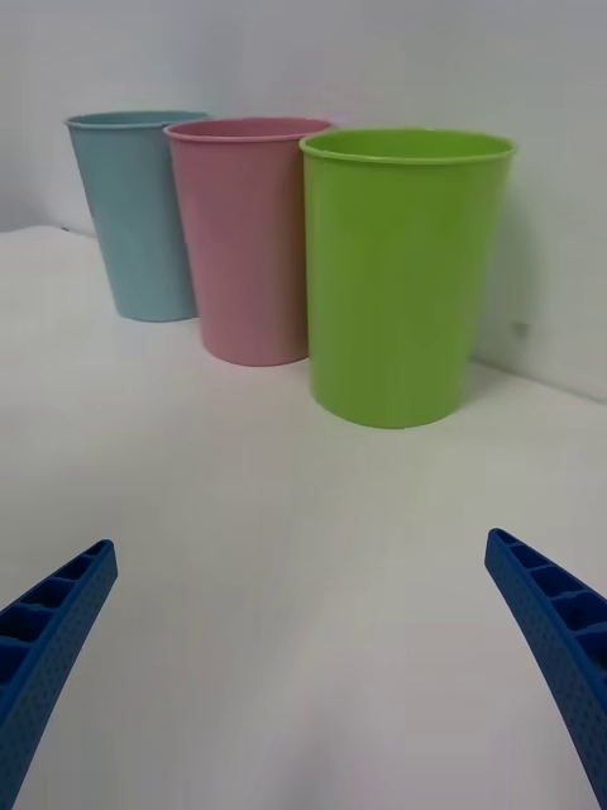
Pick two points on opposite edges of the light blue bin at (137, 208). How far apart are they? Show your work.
Real span ~ 26.4 cm
Edge pixels: (137, 112), (137, 320)
Apparent span = 320 - 112 = 208 px
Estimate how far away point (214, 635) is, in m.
0.289
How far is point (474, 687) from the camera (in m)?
0.263
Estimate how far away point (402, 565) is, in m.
0.328
